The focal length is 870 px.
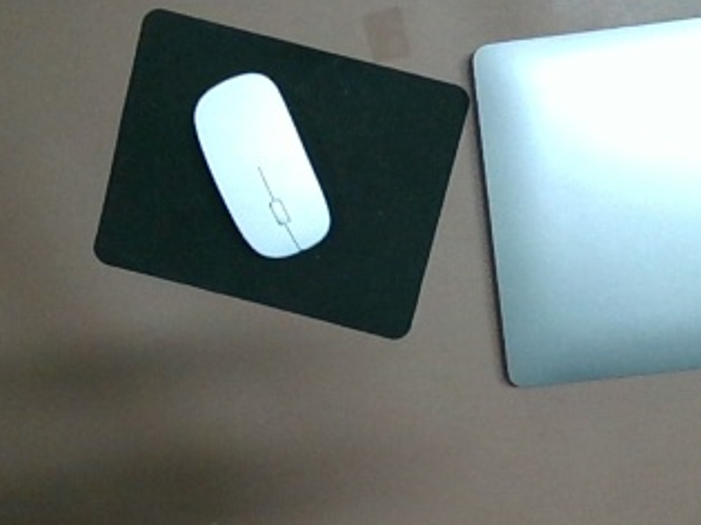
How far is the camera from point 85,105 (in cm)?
55.0

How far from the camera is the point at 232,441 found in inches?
22.17

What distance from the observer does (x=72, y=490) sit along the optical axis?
58.0 centimetres

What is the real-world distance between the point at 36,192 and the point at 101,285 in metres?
0.07

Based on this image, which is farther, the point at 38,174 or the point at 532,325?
the point at 38,174

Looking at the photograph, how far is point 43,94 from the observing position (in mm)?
552

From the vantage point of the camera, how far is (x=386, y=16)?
1.712 feet

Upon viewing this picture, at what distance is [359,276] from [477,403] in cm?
11.0

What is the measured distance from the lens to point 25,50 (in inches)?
21.67

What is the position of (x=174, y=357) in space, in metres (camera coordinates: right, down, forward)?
(-0.111, 0.061, 0.561)

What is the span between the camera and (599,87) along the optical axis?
50.4 centimetres

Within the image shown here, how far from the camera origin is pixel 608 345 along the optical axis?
1.708 ft

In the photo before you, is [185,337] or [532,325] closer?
[532,325]

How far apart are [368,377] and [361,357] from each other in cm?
1.4

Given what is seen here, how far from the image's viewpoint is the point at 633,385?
528 millimetres

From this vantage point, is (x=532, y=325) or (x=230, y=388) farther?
(x=230, y=388)

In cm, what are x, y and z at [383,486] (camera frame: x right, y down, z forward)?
(2.2, 14.5, 55.4)

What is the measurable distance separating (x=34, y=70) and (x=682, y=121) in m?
0.40

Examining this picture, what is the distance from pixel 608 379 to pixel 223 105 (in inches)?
11.39

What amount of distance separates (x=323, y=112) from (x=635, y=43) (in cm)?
19.0

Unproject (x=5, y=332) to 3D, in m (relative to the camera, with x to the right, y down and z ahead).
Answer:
(-0.221, 0.046, 0.573)
